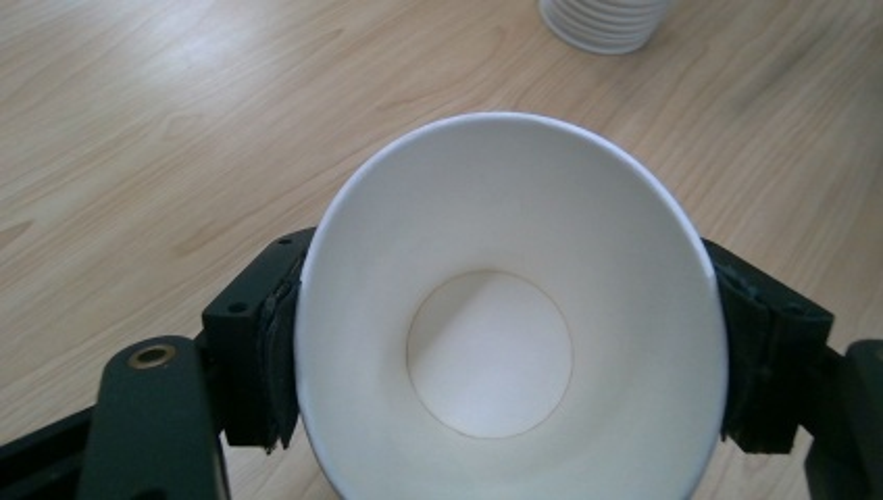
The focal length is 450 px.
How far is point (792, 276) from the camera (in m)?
0.214
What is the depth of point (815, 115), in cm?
26.3
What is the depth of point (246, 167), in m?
0.209
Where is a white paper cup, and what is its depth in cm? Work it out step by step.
Location: (609, 26)
Endpoints: (548, 27), (657, 27)
Size in the image = 657 - 548 = 109 px
Real size ≈ 6.1 cm
Depth = focal length · real size / size in the image = 450 · 6.1 / 109 = 25.2 cm
